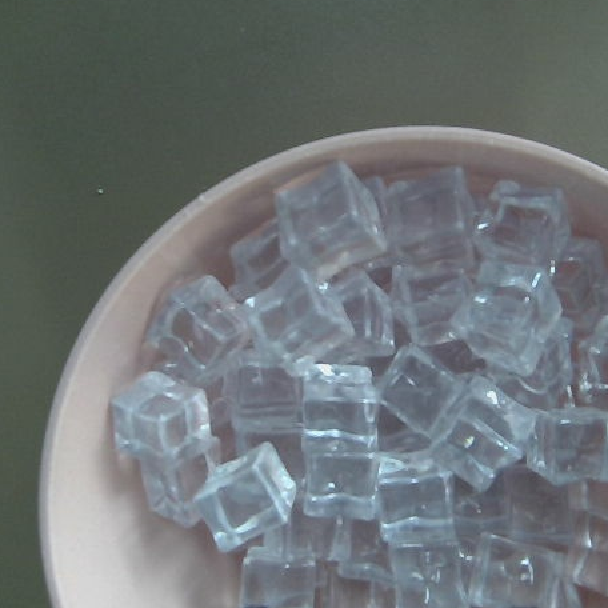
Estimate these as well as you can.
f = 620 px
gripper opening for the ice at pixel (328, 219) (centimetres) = 3
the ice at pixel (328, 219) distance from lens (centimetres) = 17
